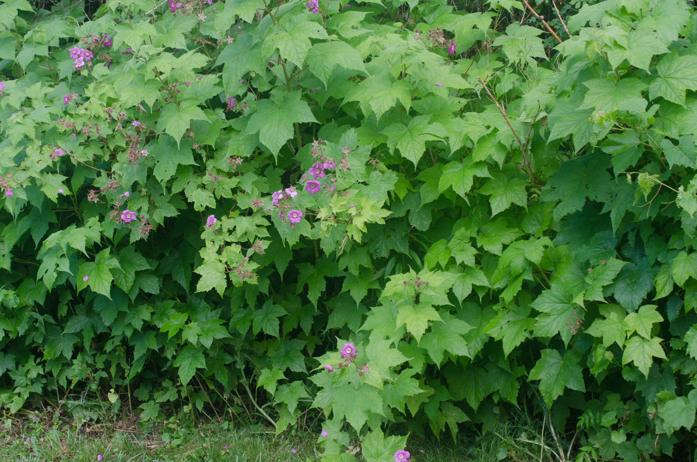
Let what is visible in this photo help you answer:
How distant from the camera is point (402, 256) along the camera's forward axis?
11.6ft

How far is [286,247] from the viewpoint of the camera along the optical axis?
11.7 ft

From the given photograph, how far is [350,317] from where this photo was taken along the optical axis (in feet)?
11.7

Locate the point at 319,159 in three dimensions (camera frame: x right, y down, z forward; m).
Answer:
(-0.13, -0.31, 3.23)

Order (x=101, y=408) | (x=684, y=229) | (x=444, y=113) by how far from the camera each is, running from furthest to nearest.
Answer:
(x=101, y=408) > (x=444, y=113) > (x=684, y=229)

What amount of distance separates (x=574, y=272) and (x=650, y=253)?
292 mm

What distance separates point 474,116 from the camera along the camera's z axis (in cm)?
324

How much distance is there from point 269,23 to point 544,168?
4.47 ft

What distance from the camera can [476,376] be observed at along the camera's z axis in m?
3.40

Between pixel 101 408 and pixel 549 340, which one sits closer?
pixel 549 340

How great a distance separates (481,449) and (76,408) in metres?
2.16

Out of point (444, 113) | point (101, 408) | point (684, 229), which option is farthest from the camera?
point (101, 408)

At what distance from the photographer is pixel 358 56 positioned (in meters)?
3.14

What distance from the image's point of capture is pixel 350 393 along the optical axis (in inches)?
116

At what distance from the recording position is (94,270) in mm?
3556

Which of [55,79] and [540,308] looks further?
[55,79]

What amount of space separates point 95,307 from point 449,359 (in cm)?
184

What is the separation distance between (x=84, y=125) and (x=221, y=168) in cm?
70

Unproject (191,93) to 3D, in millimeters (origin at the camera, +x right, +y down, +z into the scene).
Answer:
(-732, -639, 3395)

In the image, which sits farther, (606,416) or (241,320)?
(241,320)

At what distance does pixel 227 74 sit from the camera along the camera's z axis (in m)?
3.20

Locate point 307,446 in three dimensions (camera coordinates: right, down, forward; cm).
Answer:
(-20, 105, 359)

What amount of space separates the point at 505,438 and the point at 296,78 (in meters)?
1.92
